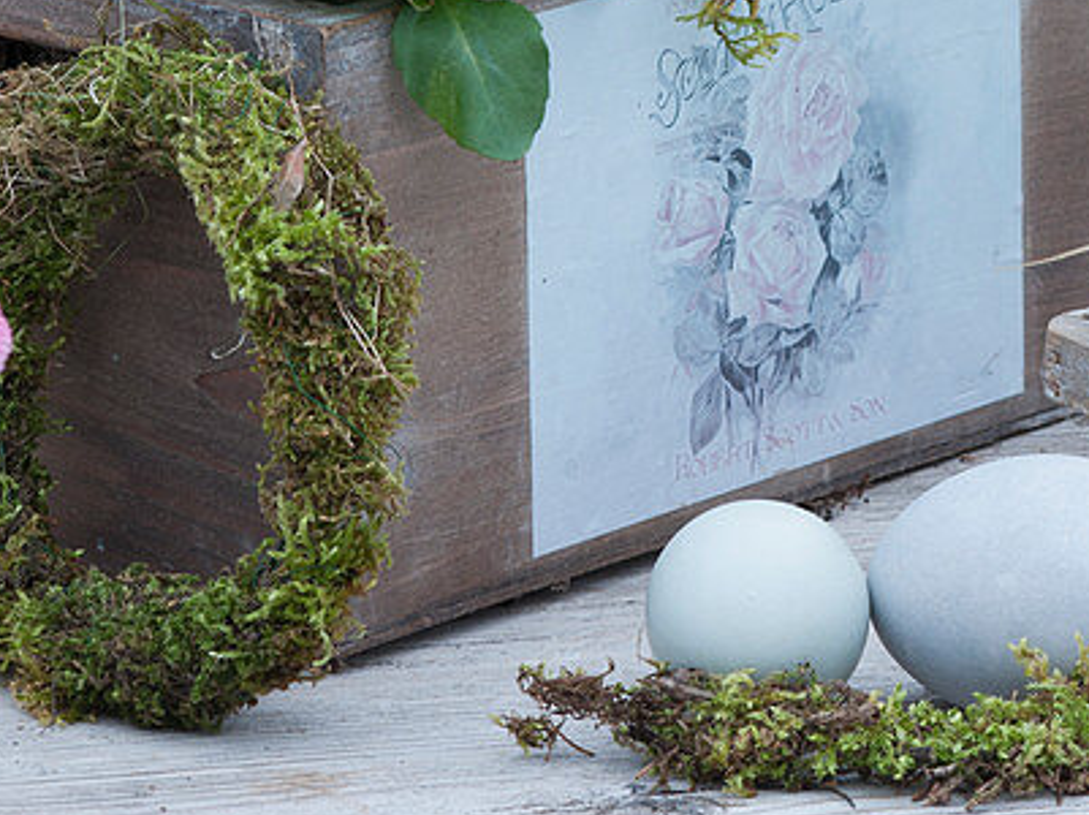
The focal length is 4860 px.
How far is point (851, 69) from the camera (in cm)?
94.9
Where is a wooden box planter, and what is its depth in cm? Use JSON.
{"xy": [625, 213], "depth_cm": 90.8}
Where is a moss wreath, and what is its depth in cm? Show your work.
Pixel: (297, 338)
Edges: (148, 721), (172, 28)
Size in the image = √((172 - 148)² + (721 - 28)²) = 693 px
Physical size ≈ 12.1 cm
Depth = focal length × physical size / size in the image = 4860 × 12.1 / 693 = 84.9 cm
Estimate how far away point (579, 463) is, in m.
0.912
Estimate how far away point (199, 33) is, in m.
0.864
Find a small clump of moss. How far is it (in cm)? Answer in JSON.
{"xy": [889, 729], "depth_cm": 82.7}
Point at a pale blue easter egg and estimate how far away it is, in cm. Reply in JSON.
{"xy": [1036, 574], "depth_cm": 84.2}
